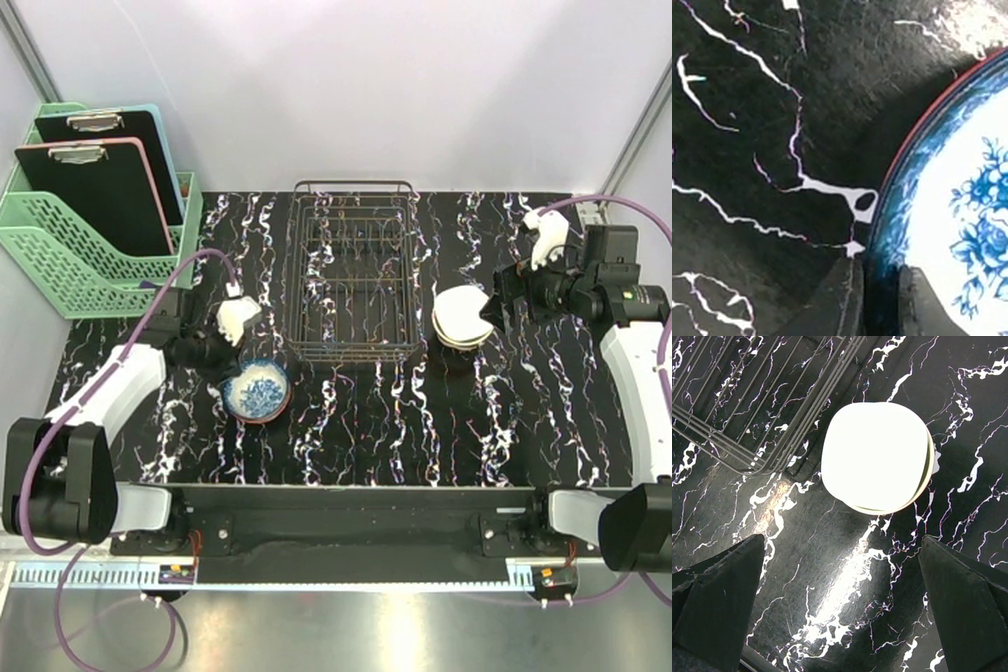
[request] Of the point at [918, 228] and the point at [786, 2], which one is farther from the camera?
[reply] The point at [786, 2].
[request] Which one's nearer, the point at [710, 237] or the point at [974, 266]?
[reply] The point at [974, 266].
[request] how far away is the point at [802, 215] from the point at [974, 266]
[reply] 5.9 cm.
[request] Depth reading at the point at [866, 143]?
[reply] 20.1 cm.
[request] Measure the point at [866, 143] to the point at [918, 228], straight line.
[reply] 4.3 cm.
